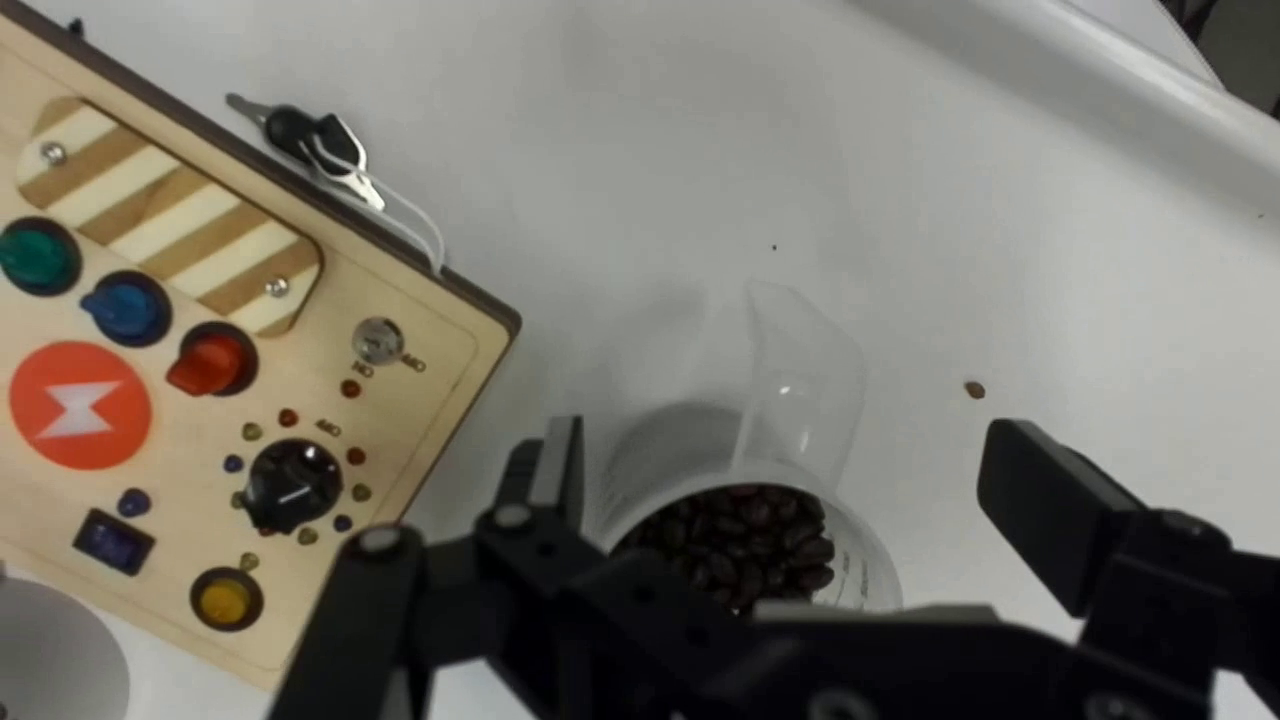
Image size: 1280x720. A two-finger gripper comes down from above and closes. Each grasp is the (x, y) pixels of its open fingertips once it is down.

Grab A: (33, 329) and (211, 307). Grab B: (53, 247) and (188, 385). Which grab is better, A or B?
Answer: A

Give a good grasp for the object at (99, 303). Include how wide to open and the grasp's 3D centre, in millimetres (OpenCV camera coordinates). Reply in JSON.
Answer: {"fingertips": [[69, 318], [170, 300]], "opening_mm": 30, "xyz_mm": [-151, -14, 213]}

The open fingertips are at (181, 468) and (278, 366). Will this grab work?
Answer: No

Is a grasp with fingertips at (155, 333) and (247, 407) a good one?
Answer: Yes

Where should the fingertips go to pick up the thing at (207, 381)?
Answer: [[181, 403], [242, 326]]

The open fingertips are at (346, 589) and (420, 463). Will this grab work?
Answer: No

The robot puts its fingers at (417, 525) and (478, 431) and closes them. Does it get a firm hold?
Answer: No

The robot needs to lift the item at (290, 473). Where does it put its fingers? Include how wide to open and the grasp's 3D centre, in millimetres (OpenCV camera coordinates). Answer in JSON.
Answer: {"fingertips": [[280, 425], [305, 540]], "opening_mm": 39, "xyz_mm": [-108, 39, 229]}

